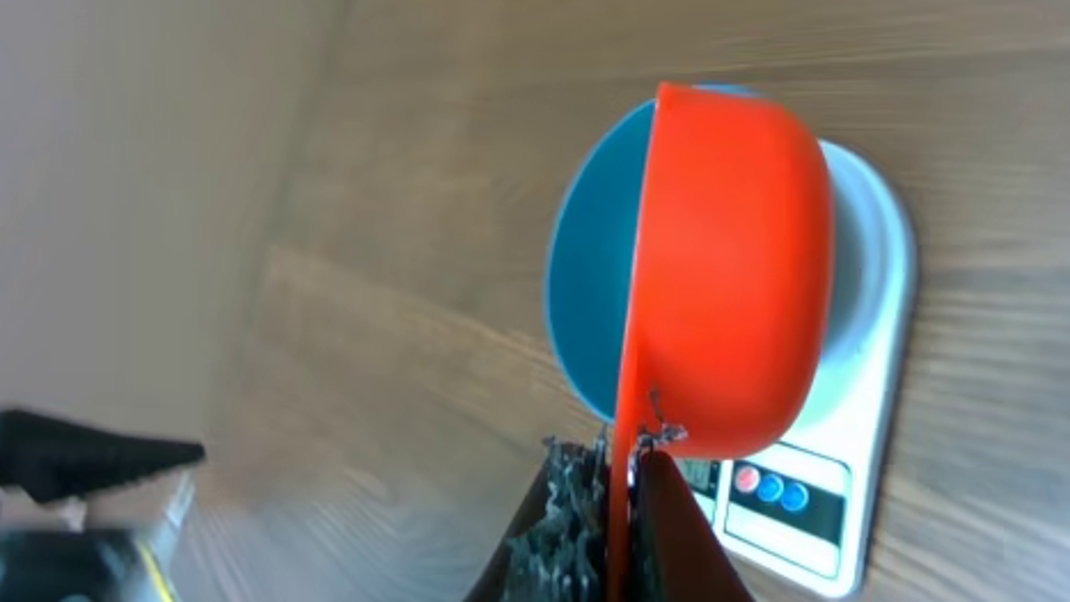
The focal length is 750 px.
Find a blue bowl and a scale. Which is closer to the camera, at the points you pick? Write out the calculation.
Blue bowl: at (594, 241), depth ≈ 42.6 cm
Scale: at (787, 500), depth ≈ 36.8 cm
Comparison: 36.8 < 42.6
Closer: scale
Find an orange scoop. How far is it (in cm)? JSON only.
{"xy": [732, 262], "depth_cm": 10.2}
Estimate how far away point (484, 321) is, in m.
0.610
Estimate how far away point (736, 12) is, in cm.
51.0
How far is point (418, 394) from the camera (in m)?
0.651
